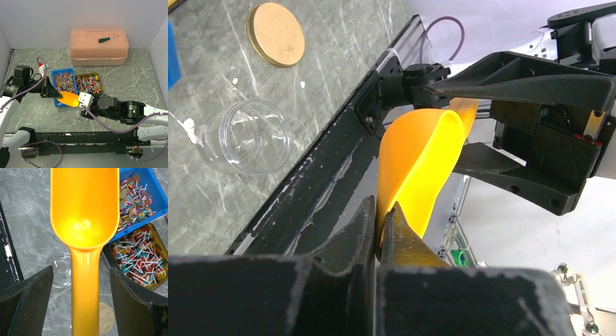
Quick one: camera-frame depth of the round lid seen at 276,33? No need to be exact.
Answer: 41 centimeters.
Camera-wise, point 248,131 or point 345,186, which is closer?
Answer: Point 248,131.
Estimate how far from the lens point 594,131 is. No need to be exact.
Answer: 21 centimeters.
